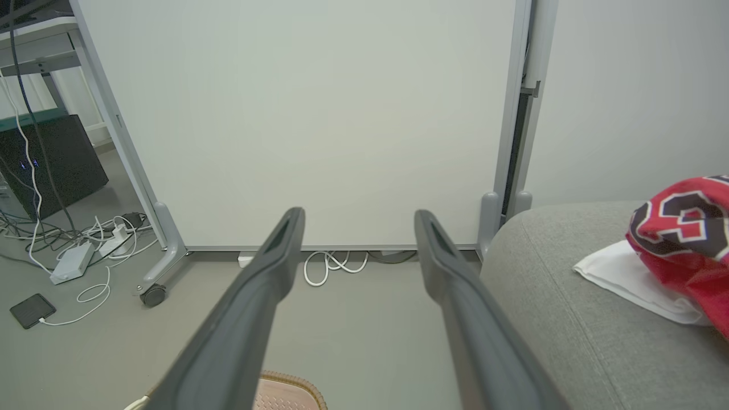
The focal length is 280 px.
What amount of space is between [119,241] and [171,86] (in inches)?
30.36

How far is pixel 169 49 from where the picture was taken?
625mm

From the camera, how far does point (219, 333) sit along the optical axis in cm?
6.1

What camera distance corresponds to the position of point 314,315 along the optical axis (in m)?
0.717

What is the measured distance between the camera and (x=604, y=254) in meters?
0.305

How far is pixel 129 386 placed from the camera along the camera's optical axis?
0.578 metres

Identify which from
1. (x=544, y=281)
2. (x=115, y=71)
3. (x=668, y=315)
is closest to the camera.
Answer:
(x=668, y=315)

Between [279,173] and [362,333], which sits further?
[279,173]

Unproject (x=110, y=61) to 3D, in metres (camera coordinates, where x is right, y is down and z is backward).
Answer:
(-0.620, -0.352, -0.651)

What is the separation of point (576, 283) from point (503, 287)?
10.5 cm

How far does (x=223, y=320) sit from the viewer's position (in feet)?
0.210

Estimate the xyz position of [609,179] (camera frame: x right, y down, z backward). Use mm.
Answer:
(598, -61, -654)

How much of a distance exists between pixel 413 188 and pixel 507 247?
340mm

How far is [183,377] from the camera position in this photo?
0.052 meters

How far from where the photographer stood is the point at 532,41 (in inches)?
21.57

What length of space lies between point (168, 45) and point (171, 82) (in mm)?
83

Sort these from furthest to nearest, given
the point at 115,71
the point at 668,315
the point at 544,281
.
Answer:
the point at 115,71 → the point at 544,281 → the point at 668,315

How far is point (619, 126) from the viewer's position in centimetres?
59.4

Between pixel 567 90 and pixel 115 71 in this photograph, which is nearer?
pixel 567 90

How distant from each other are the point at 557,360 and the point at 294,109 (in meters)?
0.651

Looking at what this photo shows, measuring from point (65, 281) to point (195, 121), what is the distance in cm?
80.9

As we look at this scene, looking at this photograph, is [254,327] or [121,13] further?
[121,13]

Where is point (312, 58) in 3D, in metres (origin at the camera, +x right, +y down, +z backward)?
(-0.109, -0.318, -0.603)
